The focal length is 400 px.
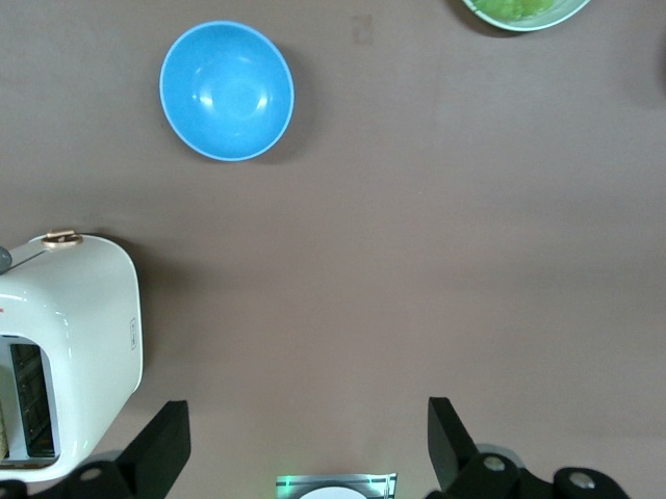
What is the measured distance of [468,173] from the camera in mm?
511

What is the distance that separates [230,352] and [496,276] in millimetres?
384

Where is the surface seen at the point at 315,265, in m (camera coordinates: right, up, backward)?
(-0.027, -0.015, -0.531)

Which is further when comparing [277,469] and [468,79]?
[277,469]

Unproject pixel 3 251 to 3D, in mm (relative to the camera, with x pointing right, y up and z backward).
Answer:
(-297, 3, -357)

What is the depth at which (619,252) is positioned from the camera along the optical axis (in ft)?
1.840

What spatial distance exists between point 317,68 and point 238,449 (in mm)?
546

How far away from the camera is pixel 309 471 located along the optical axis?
631 millimetres

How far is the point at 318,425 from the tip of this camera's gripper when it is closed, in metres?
0.485

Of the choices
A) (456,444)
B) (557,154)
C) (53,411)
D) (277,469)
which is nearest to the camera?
(456,444)

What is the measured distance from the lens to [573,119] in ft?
1.646

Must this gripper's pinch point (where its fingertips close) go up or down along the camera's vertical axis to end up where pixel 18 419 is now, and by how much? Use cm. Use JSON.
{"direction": "down", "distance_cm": 10.1}

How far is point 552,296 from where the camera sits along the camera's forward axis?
57.3cm

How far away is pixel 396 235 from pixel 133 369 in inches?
14.91

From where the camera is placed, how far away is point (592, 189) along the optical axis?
1.741 feet

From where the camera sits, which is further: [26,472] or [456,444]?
[26,472]

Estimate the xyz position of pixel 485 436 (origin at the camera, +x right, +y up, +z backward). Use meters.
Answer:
(0.237, -0.290, -0.637)

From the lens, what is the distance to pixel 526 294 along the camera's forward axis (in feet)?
1.866

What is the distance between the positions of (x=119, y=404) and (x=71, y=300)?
0.169 m

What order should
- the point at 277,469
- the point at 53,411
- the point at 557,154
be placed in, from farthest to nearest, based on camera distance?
the point at 277,469
the point at 557,154
the point at 53,411

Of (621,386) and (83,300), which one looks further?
(621,386)

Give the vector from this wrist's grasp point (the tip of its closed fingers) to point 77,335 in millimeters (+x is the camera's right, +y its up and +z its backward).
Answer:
(-237, -16, -218)

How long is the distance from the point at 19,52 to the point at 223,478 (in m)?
0.621

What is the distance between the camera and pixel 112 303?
447 millimetres

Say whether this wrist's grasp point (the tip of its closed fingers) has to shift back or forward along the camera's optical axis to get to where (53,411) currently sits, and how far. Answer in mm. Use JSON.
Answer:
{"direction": "forward", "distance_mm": 222}

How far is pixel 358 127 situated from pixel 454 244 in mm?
199

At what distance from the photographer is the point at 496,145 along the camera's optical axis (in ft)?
1.652
